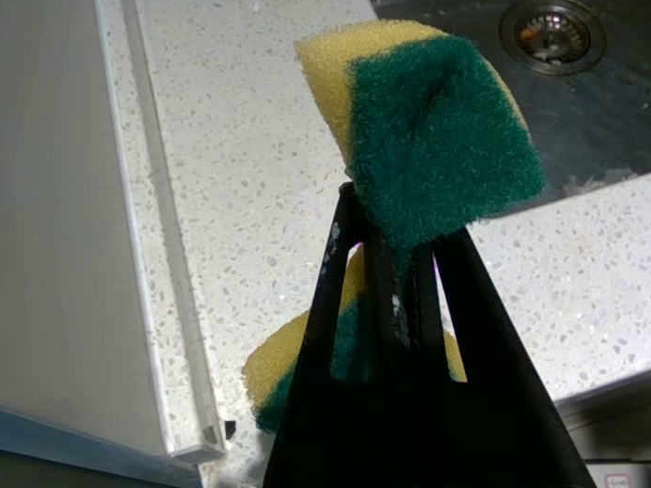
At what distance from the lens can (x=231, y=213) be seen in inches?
13.81

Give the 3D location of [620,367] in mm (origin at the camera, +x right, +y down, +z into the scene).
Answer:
(142, 59, 293)

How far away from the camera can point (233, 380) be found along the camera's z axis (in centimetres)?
30.7

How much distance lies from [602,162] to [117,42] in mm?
476

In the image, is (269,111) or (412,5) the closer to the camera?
(269,111)

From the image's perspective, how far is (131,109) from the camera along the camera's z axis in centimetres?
34.5

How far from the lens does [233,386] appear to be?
1.005ft

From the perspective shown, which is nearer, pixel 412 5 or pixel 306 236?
pixel 306 236

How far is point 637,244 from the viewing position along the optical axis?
32.0 centimetres

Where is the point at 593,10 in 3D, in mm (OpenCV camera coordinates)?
(312, -273, 694)

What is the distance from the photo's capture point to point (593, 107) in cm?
64.0

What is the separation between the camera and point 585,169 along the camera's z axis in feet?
1.993

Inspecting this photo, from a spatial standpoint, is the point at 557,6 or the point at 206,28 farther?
the point at 557,6

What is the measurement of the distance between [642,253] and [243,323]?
21.3cm

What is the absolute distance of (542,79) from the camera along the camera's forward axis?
65.7 cm

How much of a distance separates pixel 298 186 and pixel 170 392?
13.4 cm

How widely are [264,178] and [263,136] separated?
30 millimetres
